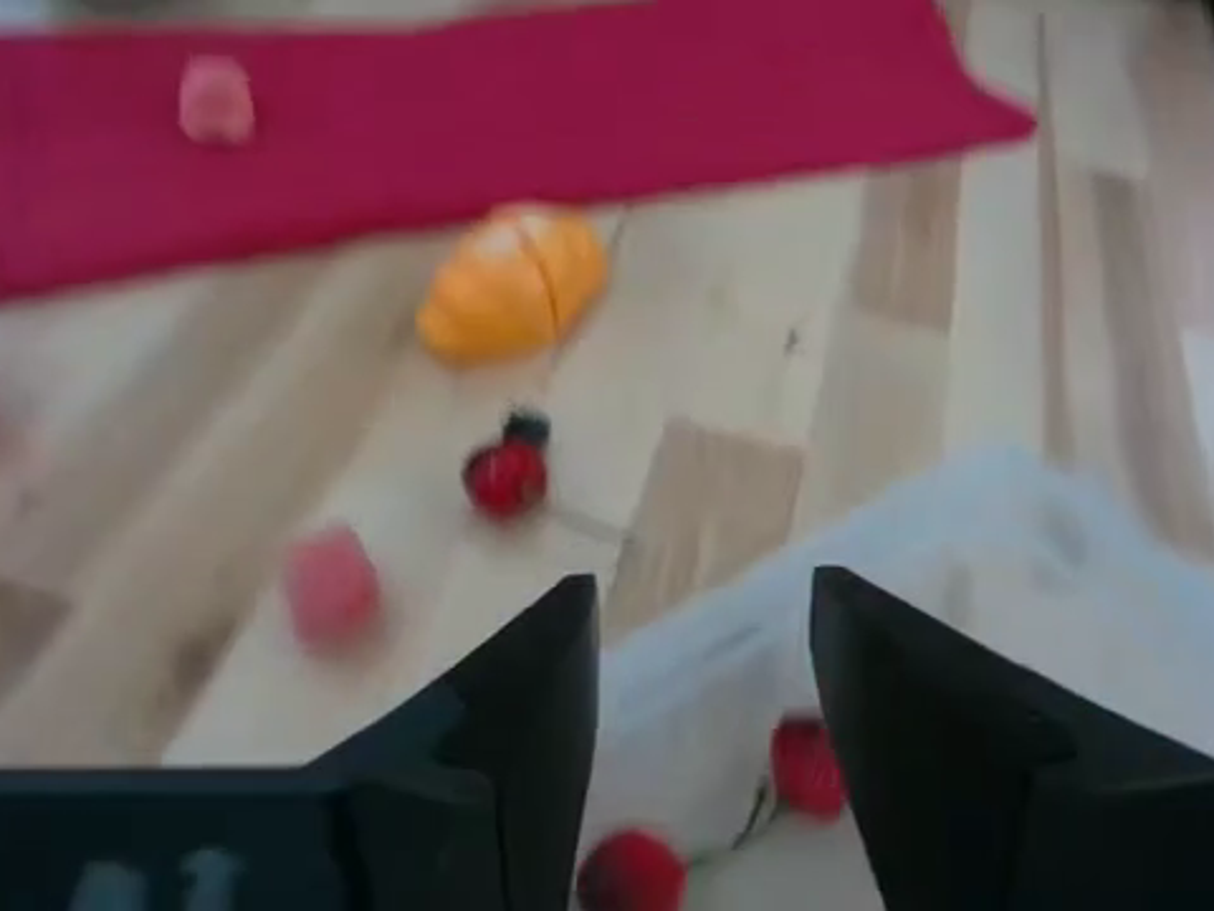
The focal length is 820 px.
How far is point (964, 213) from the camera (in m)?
0.35
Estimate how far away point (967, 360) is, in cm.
29.3
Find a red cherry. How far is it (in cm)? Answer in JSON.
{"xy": [805, 770], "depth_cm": 18.6}
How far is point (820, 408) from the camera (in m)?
0.27
